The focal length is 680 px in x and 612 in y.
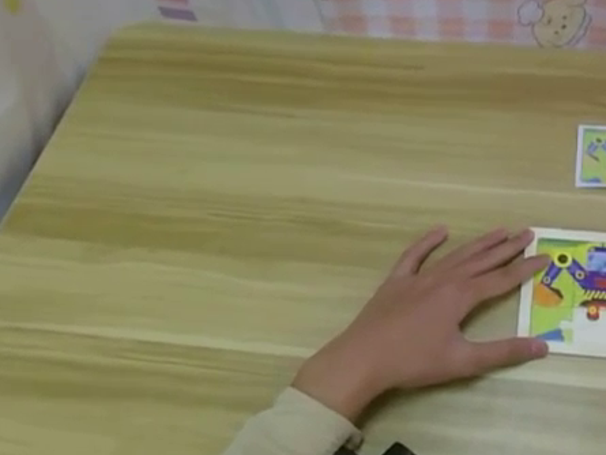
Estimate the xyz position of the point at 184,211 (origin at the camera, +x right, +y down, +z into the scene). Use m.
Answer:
(-0.093, -0.015, 0.597)

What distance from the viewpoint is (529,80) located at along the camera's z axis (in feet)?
1.939

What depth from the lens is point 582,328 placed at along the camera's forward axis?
46.3 cm

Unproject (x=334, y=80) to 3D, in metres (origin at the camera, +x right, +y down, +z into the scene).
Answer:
(0.029, -0.150, 0.634)

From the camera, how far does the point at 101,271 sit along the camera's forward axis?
1.916 feet

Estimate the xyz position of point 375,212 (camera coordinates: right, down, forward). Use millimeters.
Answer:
(58, -13, 554)

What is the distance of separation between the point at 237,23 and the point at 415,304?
389mm

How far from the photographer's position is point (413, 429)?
0.456 metres

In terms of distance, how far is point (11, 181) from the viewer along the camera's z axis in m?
0.664

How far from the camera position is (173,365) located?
52.7 cm

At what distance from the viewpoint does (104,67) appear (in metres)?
0.702

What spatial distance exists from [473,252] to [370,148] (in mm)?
147

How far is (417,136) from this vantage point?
583mm

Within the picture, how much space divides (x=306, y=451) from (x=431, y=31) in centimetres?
43.2

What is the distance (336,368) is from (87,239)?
271 mm

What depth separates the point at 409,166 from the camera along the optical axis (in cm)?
56.9
